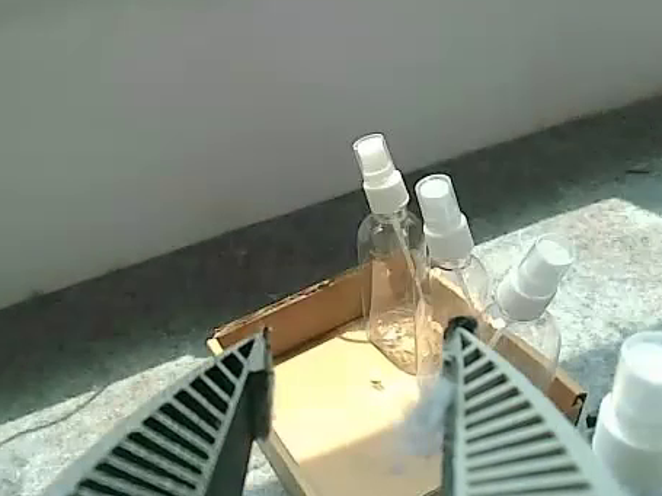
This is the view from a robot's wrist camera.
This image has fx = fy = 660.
Which one is more distant from the lens: pixel 530,152 or pixel 312,47?
Pixel 530,152

farther from camera: pixel 373,201 than pixel 297,272? Reply YES or NO.
NO

How far into the scene is pixel 277,310, counting from the camera in inches?
16.5 inches

what is distance of pixel 24,368 to the camera
[inches]
17.5 inches

Measure pixel 297,272 to pixel 530,152, straight line. [inches]
9.4 inches

